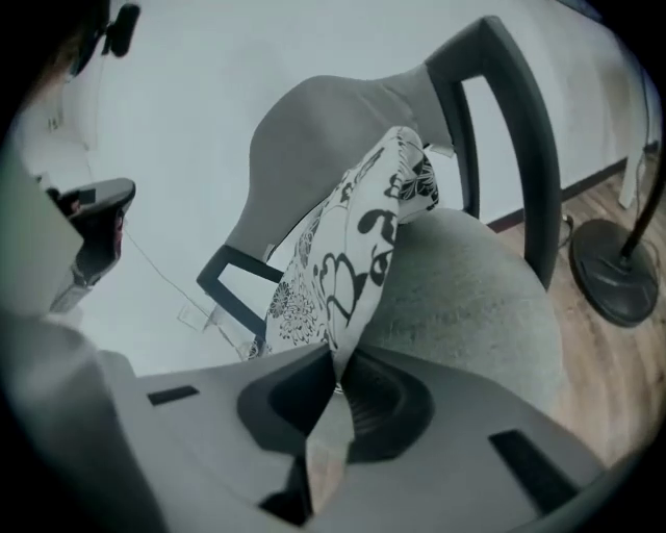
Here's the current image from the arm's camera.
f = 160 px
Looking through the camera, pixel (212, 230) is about 703 millimeters away.
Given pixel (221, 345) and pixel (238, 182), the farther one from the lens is pixel (221, 345).
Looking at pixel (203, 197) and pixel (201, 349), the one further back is pixel (201, 349).
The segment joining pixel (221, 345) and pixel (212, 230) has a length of 805 millimeters.
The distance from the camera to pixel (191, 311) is 828 millimeters.
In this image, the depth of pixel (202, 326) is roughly 859 millimeters.
